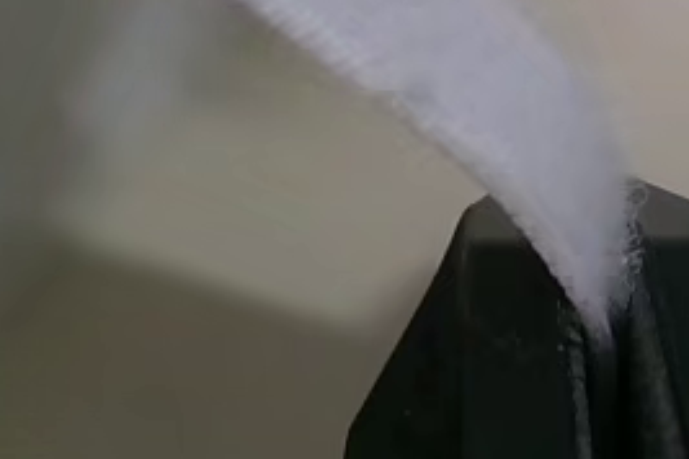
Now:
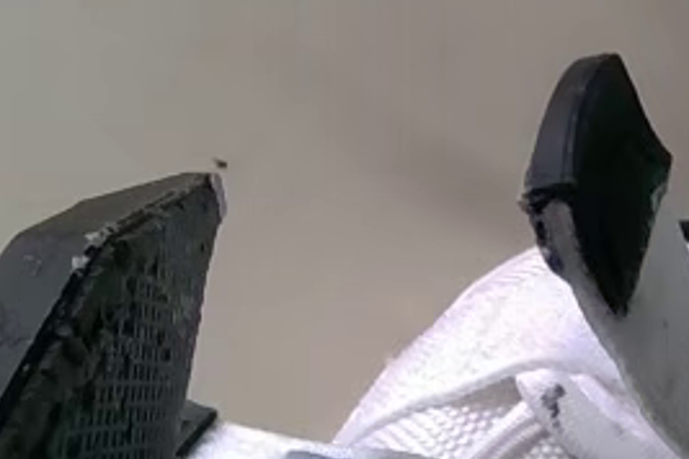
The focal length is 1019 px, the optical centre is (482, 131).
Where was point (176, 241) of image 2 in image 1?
on the gripper
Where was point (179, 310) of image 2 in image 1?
on the gripper
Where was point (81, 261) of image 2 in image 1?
on the gripper
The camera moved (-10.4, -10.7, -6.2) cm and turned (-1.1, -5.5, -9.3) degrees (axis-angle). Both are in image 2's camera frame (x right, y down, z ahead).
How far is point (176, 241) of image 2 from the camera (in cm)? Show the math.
Same point in image 1: it moves with the camera, so can't triangulate
Depth ≈ 8.9 cm
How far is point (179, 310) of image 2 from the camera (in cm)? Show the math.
Same point in image 1: it moves with the camera, so can't triangulate
Depth ≈ 9.0 cm
